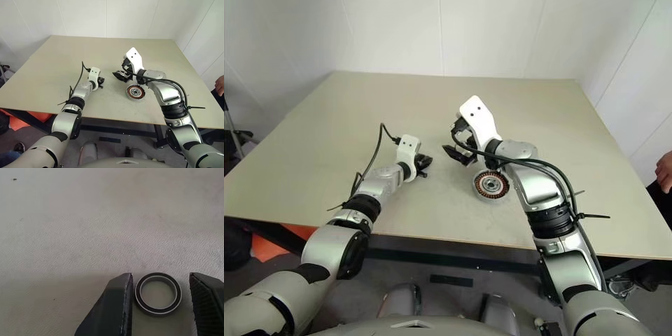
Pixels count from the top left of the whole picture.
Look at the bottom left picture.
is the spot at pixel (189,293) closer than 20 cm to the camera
Yes.

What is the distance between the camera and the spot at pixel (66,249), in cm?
Close to 11.8 cm.

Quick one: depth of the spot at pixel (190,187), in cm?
Roughly 14.3 cm from the viewpoint.

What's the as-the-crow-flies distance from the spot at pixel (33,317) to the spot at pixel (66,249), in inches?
My estimate is 1.5 in.

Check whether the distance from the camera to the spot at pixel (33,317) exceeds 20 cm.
No.

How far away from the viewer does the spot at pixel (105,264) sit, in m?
About 0.110 m from the camera.

